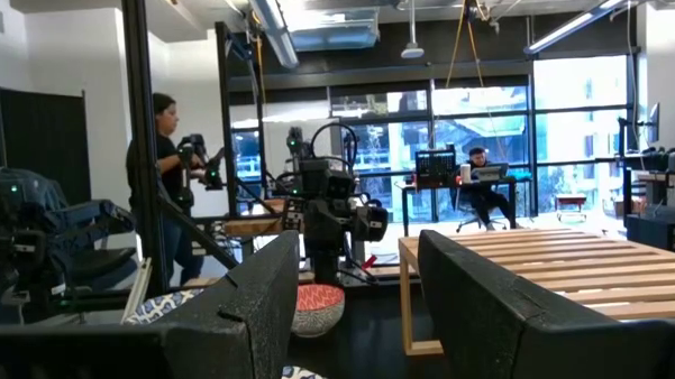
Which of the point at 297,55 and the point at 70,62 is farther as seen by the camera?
the point at 297,55

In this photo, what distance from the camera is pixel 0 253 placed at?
0.55 metres

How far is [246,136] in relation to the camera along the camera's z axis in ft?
9.53

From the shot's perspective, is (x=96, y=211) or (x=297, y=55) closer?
(x=96, y=211)

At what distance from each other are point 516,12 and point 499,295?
4.14 metres

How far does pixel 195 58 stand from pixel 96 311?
8.920ft

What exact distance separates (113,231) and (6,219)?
6.88 inches

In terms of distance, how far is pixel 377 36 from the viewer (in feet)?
11.39

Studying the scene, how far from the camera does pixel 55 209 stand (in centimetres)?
61.0

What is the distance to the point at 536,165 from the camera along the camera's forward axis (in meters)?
3.57

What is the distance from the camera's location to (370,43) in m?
3.51

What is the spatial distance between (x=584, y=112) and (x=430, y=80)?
1534 millimetres

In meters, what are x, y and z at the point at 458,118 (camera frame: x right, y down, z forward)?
(1.181, -0.694, 3.573)

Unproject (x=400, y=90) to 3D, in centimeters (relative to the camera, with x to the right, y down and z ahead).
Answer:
(60.8, -96.0, 354.6)

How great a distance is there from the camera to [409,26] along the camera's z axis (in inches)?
139.24

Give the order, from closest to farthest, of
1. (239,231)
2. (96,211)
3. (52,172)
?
(96,211) < (239,231) < (52,172)

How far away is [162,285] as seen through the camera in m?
0.67

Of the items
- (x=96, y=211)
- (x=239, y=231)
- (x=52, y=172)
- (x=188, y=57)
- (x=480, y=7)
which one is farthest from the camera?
(x=480, y=7)

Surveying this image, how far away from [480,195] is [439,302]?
10.874 ft

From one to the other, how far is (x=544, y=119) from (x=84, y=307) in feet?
12.88

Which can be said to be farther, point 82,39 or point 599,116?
point 599,116

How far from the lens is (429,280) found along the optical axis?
3.77 inches

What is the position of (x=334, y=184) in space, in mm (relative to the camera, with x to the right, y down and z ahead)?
(-6, -9, 621)
